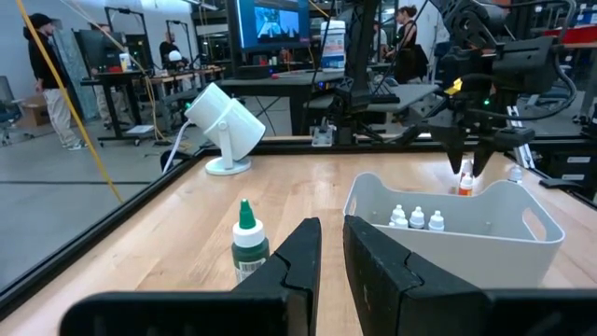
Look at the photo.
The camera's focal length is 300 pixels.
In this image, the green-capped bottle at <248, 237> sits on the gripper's left.
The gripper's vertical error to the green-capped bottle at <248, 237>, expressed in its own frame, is 0.087 meters down.
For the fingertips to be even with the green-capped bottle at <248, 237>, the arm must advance 0.127 meters.
